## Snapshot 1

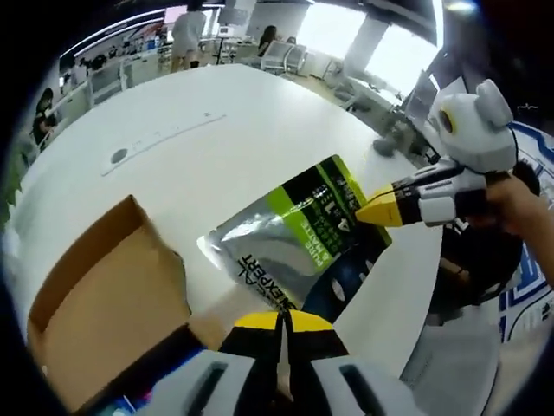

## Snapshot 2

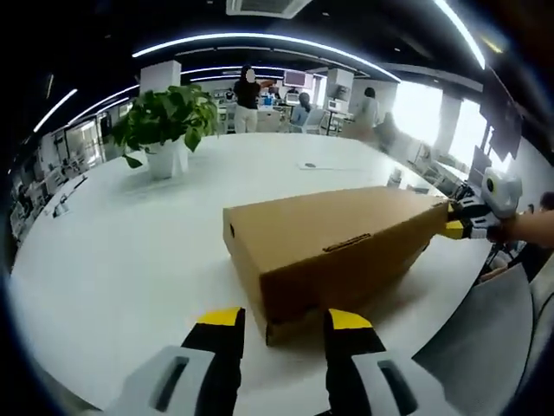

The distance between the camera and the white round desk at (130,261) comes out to 234 mm.
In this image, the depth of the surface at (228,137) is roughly 880 mm.
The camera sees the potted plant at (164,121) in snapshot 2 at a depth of 332 mm.
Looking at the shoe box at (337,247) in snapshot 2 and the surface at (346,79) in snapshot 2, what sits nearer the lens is the shoe box at (337,247) in snapshot 2.
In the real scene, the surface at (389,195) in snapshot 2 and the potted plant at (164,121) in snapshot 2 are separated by 516 mm, point to point.
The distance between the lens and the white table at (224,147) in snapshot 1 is 282 mm.
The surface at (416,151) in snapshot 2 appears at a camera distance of 3333 mm.
